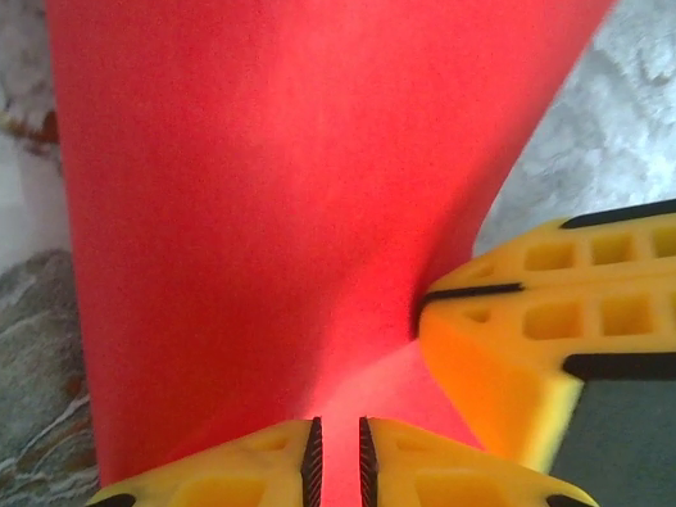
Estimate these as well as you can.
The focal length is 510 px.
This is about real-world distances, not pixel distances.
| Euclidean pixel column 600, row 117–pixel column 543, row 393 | 11.4 centimetres |
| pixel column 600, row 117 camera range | 16.0 centimetres |
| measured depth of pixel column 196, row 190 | 6.8 centimetres |
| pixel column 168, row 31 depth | 6.0 centimetres |
